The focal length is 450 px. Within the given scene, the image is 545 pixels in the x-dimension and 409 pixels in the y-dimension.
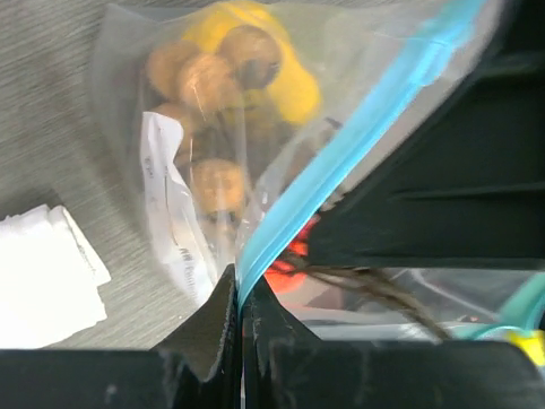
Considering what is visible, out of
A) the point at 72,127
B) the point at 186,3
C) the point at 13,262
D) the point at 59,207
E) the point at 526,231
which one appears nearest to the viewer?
the point at 526,231

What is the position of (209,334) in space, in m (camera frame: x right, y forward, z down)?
(-0.013, 0.088, 0.026)

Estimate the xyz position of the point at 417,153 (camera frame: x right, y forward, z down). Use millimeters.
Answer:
(48, 150, -17)

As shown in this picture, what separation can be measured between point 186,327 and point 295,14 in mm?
323

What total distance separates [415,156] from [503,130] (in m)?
0.027

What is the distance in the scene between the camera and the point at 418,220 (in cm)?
14.8

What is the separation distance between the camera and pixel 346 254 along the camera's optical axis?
154 millimetres

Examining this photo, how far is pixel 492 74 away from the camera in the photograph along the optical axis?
0.138m

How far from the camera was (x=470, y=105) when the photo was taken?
0.474 ft

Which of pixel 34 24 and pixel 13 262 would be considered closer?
pixel 13 262

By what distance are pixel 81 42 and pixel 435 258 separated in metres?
0.265

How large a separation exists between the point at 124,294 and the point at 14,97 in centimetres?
15.7

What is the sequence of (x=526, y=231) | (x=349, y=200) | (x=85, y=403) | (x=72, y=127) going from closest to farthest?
(x=85, y=403), (x=526, y=231), (x=349, y=200), (x=72, y=127)

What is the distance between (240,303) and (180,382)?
0.266ft

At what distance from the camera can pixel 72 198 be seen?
1.001 feet

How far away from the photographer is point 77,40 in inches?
11.47

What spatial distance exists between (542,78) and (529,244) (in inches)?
1.95

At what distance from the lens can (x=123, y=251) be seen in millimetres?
328

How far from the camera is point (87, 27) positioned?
0.293m

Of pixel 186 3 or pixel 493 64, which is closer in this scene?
pixel 493 64

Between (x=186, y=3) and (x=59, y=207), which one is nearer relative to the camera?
(x=59, y=207)

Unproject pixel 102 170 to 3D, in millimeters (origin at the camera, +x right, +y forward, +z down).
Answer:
(-121, 311, -24)

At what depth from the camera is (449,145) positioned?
146mm
